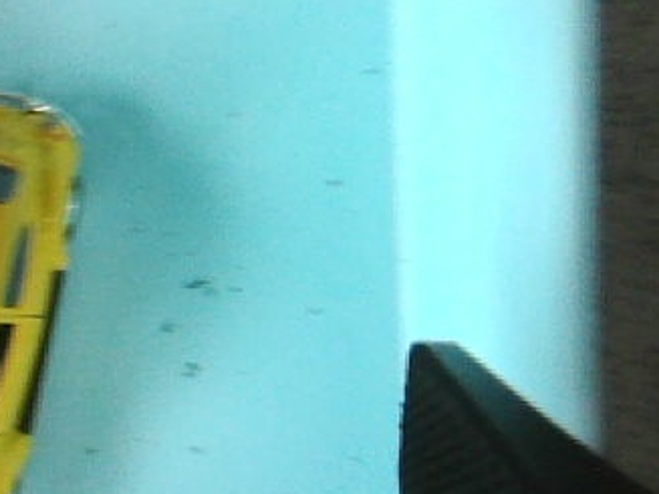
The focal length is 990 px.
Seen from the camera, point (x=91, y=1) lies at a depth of 23.9 cm.
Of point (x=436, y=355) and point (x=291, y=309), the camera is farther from point (x=291, y=309).
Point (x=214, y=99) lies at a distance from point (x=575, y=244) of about 9.3 cm.
